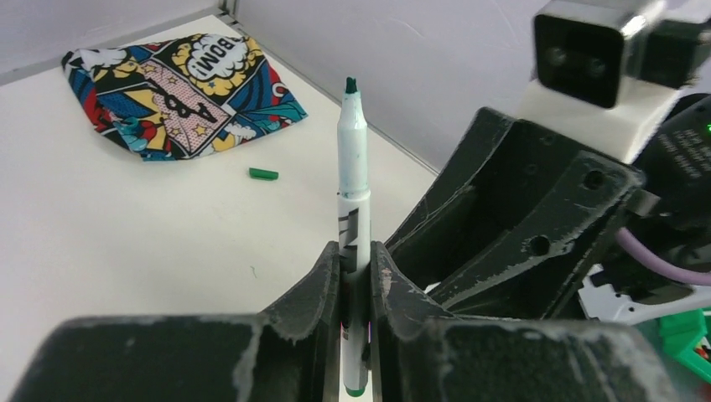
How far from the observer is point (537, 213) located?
14.7 centimetres

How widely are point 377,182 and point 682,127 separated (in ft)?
1.503

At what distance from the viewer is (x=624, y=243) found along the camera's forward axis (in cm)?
20.1

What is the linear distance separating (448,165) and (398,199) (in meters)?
0.439

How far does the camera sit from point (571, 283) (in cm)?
15.1

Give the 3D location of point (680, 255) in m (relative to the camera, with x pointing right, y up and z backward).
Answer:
(0.191, -0.032, -0.215)

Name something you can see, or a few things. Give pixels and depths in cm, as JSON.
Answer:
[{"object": "green cap", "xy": [263, 173], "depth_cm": 52.2}]

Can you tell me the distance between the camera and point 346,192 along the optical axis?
0.105 metres

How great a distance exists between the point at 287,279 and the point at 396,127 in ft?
1.420

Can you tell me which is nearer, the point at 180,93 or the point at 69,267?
the point at 69,267

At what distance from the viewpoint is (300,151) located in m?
0.588

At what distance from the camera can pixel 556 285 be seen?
153 millimetres

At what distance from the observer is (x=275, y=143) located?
57.3cm

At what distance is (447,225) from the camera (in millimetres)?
173

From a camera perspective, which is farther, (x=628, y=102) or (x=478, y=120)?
(x=478, y=120)

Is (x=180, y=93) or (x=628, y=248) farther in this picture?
(x=180, y=93)

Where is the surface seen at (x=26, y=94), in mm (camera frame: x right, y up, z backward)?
(-423, 136, -454)

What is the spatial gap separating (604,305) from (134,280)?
0.523 meters
